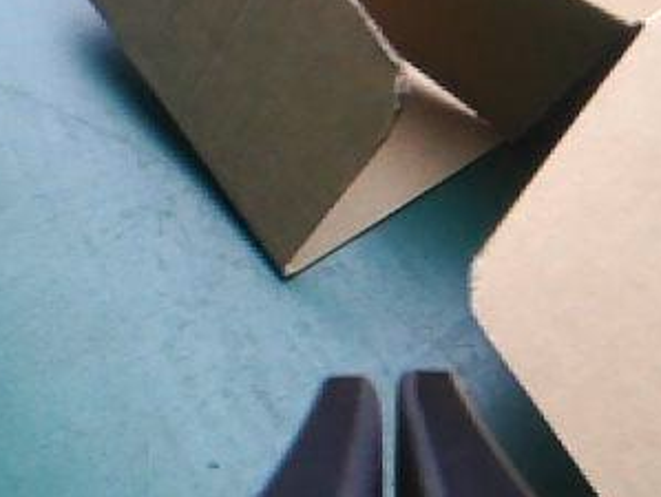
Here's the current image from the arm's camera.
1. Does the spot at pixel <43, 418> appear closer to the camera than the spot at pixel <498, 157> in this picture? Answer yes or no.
Yes.
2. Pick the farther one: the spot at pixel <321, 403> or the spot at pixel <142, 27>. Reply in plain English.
The spot at pixel <142, 27> lies farther out.
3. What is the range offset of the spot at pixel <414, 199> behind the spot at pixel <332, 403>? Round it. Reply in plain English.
Estimated 30 centimeters.
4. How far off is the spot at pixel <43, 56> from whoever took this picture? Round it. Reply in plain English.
About 44 centimeters from the camera.
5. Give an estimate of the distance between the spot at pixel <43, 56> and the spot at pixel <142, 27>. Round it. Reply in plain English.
About 6 centimeters.
